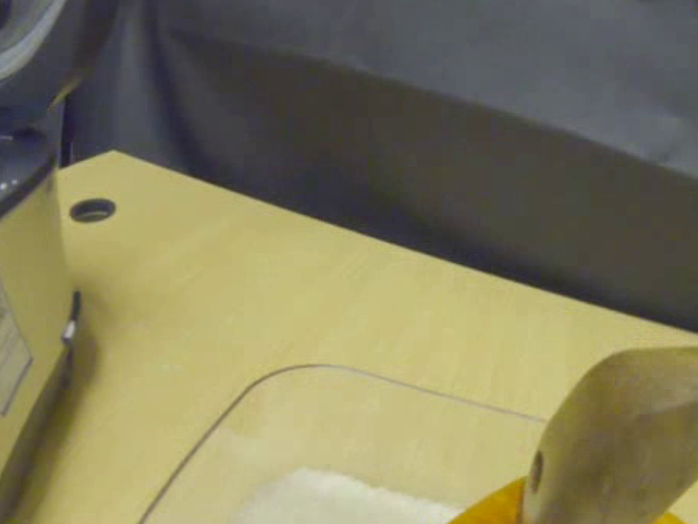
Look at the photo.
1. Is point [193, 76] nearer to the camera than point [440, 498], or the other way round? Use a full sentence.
Looking at point [440, 498] and point [193, 76], the camera sits closer to point [440, 498].
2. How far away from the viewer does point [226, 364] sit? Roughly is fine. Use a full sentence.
From the lens, point [226, 364] is about 13 inches away.
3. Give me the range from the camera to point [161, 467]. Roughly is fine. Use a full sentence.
The depth at point [161, 467] is 9 inches.
